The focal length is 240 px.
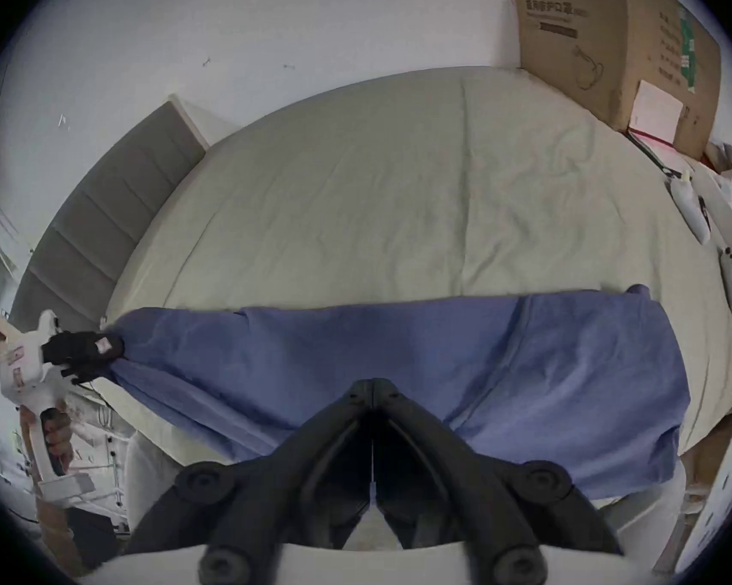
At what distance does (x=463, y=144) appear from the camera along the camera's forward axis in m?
0.315

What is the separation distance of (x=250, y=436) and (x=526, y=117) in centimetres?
64.7

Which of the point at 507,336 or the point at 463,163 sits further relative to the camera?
the point at 463,163

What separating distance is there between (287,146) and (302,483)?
2.057 feet

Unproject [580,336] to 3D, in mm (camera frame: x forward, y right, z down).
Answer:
(144, 172, 38)

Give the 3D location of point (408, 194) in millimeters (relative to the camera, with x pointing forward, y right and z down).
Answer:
(287, 53, -123)

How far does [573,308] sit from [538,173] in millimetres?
205

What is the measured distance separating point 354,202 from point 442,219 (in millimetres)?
119

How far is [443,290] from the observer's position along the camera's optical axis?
0.212m

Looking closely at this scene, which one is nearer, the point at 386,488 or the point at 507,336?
the point at 386,488

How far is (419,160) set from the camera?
0.318m

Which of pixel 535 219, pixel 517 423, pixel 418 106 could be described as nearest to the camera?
pixel 517 423

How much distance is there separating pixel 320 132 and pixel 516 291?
20.99 inches

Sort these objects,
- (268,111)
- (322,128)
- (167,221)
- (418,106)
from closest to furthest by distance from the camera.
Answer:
(418,106) < (322,128) < (167,221) < (268,111)

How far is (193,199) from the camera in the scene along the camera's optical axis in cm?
55.4

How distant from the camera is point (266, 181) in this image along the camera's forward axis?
0.425 m

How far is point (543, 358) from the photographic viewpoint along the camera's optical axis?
0.149 metres

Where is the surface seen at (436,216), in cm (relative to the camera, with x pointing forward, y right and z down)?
(25.7, 7.9, -8.6)

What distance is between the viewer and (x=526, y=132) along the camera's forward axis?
0.980 feet

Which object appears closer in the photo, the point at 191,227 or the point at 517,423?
the point at 517,423

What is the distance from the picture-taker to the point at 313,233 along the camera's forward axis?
0.301m

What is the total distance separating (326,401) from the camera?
0.595 feet

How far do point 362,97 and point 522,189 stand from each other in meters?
0.589
